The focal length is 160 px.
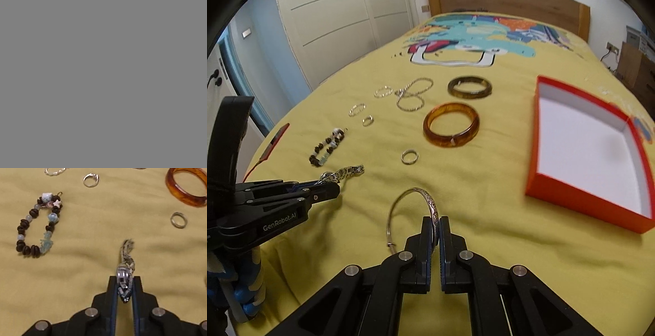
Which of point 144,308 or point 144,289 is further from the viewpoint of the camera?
point 144,289

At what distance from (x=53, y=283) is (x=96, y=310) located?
0.252 ft

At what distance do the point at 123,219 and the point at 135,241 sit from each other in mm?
29

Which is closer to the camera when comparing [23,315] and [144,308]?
[144,308]

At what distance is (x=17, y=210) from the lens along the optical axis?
17.8 centimetres

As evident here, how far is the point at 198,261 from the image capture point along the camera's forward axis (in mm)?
151

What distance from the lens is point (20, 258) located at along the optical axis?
156 millimetres

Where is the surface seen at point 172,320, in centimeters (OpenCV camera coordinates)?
(3.3, 3.5, 7.1)

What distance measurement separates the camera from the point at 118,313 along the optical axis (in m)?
0.138

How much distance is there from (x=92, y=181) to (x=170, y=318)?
17.8cm

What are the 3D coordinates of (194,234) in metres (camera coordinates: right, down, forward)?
(0.103, -0.019, 0.163)

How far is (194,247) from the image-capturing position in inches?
6.18

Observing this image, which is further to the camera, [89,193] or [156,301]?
[89,193]

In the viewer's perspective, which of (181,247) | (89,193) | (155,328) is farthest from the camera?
(89,193)

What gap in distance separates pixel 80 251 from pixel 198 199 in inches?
6.21

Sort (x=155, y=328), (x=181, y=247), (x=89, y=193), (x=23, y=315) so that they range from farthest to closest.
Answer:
(x=89, y=193) > (x=181, y=247) > (x=23, y=315) > (x=155, y=328)

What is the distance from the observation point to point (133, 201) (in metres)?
0.179

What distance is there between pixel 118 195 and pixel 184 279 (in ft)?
0.390

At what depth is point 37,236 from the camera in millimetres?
165

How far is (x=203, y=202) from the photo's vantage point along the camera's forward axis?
175 millimetres

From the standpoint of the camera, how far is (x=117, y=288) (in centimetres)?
11.1

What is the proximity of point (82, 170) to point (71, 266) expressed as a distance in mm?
133

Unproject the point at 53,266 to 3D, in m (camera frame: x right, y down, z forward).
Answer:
(-0.049, 0.015, 0.153)
